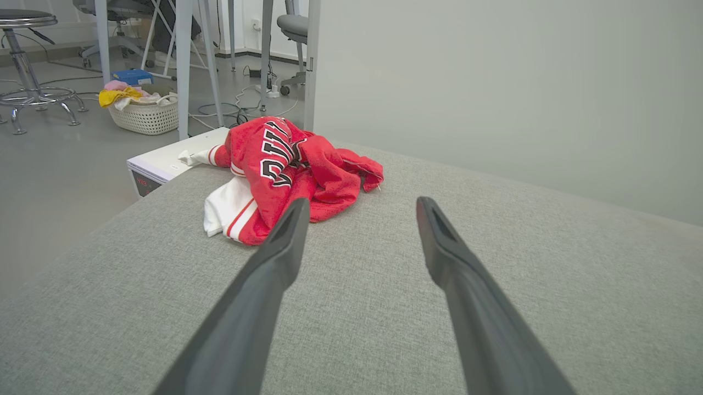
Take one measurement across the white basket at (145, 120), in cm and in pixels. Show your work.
True size ~ 13.2 cm
Edge pixels: (142, 103), (148, 134)
Size in the image = sqrt((148 - 142)**2 + (134 - 103)**2) = 32 px
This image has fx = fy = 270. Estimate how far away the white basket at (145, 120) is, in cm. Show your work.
Depth = focal length * true size / size in the image = 270 * 13.2 / 32 = 111.4 cm
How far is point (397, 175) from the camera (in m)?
0.402
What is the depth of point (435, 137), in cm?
69.9
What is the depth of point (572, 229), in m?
0.340
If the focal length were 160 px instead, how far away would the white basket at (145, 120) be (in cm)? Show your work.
Depth = focal length * true size / size in the image = 160 * 13.2 / 32 = 66.0 cm
